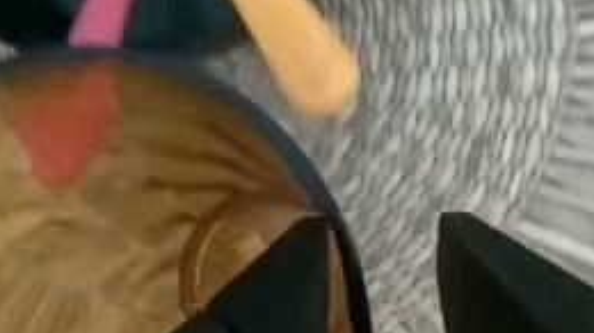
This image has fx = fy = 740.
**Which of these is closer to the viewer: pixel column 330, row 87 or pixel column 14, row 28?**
Pixel column 330, row 87

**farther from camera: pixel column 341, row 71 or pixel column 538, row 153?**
Pixel column 538, row 153

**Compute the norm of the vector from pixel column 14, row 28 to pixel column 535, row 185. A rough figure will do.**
18 cm

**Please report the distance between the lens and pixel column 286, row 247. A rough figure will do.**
9 cm

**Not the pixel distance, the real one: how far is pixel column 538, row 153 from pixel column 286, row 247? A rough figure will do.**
18 cm

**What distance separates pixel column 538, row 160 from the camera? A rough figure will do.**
25 cm

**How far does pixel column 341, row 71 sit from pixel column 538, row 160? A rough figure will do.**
10 cm

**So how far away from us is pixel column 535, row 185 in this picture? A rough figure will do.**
25 cm

